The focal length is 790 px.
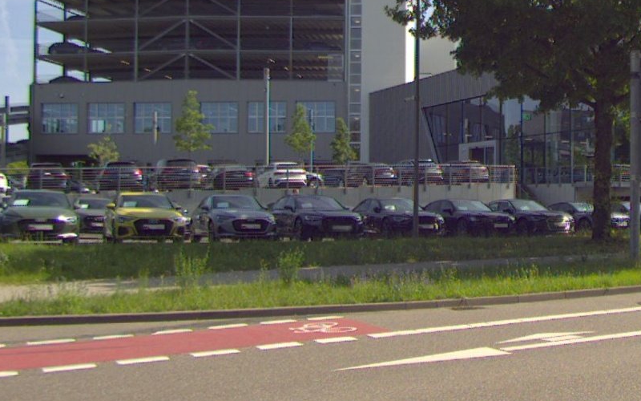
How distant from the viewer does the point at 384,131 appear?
7466 centimetres

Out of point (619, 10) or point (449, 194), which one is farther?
point (449, 194)

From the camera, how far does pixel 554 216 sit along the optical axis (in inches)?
1020

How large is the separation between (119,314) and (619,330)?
6878 millimetres

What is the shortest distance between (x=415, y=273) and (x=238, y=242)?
293 inches

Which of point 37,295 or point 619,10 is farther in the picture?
point 619,10

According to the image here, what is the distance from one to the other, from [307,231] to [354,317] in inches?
412

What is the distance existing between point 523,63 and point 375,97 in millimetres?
52143

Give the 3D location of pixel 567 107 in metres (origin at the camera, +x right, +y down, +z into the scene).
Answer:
(7.83, -2.81, 24.11)

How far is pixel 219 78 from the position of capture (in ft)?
270

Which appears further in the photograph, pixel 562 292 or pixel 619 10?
pixel 619 10

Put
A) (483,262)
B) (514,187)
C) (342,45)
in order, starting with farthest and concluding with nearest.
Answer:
(342,45), (514,187), (483,262)

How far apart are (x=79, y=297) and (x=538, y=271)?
25.5ft

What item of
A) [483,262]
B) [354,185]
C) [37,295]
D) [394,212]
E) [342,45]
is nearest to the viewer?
[37,295]

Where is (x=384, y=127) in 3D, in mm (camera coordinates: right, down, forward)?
(6158, -6567, 74655)

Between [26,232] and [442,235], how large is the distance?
10.2 metres

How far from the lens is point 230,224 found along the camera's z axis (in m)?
22.2

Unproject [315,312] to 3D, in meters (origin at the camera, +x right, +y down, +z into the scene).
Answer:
(-0.04, 1.49, 11.21)

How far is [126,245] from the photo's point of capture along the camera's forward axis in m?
18.3

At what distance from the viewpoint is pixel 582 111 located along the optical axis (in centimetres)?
2322

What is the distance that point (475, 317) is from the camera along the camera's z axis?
1026 cm

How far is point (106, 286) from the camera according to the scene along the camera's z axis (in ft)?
45.4

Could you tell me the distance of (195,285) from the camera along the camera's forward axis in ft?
42.7
